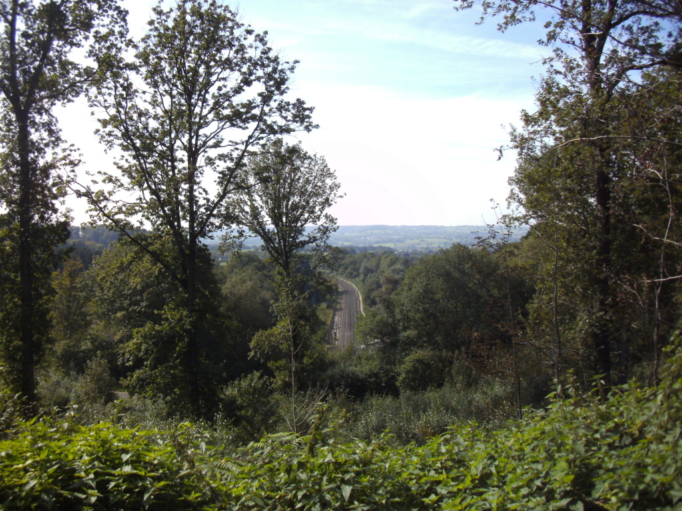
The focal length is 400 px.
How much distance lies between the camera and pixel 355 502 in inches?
123

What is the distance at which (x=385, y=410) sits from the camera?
14562 millimetres

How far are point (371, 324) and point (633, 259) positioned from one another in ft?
78.6

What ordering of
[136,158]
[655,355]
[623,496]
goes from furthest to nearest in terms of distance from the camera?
[136,158] → [655,355] → [623,496]

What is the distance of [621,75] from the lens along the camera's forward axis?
6.86 meters

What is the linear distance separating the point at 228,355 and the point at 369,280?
39.0 m

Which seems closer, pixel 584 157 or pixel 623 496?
pixel 623 496

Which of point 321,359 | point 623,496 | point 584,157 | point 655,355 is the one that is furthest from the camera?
point 321,359

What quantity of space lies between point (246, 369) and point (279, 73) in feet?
76.4

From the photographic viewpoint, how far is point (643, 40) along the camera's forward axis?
7277 millimetres

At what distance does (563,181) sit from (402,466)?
6.97m

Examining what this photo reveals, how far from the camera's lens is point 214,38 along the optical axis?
12.9 metres

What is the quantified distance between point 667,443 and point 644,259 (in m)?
6.10

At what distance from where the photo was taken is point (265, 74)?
1409 cm

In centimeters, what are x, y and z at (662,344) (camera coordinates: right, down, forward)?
(499, 138, 620)

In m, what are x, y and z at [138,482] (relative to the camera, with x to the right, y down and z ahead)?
(-1.51, 1.69, 2.97)

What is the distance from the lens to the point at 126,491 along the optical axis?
305 centimetres

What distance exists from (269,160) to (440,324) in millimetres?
16032

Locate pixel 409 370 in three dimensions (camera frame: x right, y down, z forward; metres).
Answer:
(4.09, 6.85, 23.72)

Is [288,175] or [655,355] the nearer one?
[655,355]

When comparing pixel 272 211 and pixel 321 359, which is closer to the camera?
pixel 272 211

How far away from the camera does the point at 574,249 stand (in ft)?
27.6

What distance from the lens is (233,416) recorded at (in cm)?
1299
